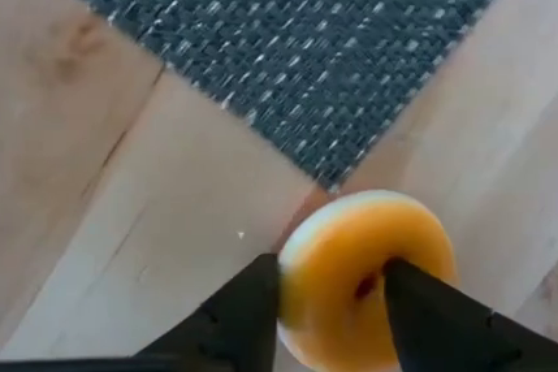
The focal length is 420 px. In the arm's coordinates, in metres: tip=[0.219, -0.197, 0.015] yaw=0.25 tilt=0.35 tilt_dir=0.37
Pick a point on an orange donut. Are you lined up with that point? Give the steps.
Orange donut: at (363, 280)
Spot straight below the gripper: (337, 275)
Gap right in the picture ~ 0.005 m
Gap up in the picture ~ 0.001 m
Picture right, in the arm's axes = (cos(yaw), sin(yaw)) = (cos(0.25), sin(0.25)) = (0.969, 0.247)
Picture up, in the arm's axes = (-sin(yaw), cos(yaw)) = (-0.247, 0.969)
Move = gap right * picture right + gap up * picture up = 0.005 * (0.969, 0.247) + 0.001 * (-0.247, 0.969) = (0.005, 0.002) m
New position = tip + move = (0.219, -0.197) + (0.005, 0.002) = (0.224, -0.195) m
Distance to move = sqrt(0.005**2 + 0.002**2) = 0.005 m
Lined up (within 0.02 m)? 0.005 < 0.02, so yes
